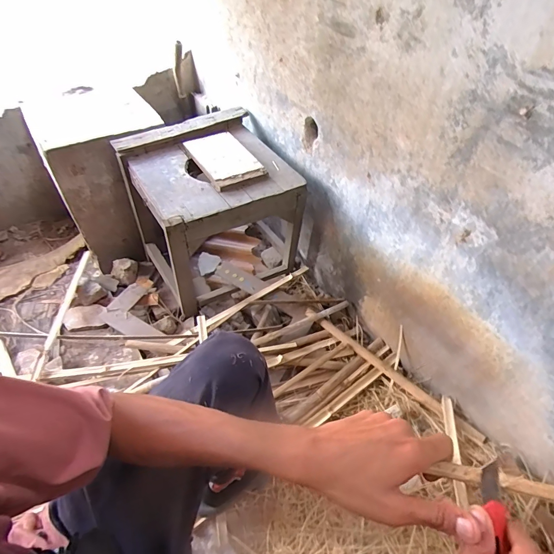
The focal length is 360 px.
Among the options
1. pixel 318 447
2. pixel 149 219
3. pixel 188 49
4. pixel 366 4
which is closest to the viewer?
pixel 318 447

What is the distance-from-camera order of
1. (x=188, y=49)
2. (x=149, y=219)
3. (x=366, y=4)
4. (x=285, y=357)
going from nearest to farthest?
(x=366, y=4) < (x=285, y=357) < (x=149, y=219) < (x=188, y=49)

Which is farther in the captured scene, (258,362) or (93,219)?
(93,219)

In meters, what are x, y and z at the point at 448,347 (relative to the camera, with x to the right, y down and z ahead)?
(0.432, 0.177, 0.906)

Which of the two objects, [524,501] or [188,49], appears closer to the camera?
[524,501]

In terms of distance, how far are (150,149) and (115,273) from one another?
479 millimetres

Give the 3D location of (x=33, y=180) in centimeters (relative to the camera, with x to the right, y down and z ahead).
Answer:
(-90.8, -35.9, 134.5)

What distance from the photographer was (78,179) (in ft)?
3.721

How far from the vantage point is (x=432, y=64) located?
65.7 centimetres

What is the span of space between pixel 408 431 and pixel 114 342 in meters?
1.004

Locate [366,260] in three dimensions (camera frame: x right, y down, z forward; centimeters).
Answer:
(26.1, -4.9, 104.8)

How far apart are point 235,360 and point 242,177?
0.666m

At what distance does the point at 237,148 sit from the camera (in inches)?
42.91

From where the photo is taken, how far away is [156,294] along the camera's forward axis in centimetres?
123.2

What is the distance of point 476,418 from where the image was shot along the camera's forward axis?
96.4cm

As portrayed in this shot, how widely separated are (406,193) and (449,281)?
0.744 ft

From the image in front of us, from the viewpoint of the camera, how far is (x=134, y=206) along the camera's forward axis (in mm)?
1218

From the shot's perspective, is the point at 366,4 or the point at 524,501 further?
the point at 524,501

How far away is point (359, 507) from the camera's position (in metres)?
0.308

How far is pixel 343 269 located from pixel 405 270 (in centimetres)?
26.7

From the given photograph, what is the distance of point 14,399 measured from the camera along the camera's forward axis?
33.1 centimetres

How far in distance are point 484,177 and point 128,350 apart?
1.037 meters

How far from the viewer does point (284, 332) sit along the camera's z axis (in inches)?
44.45
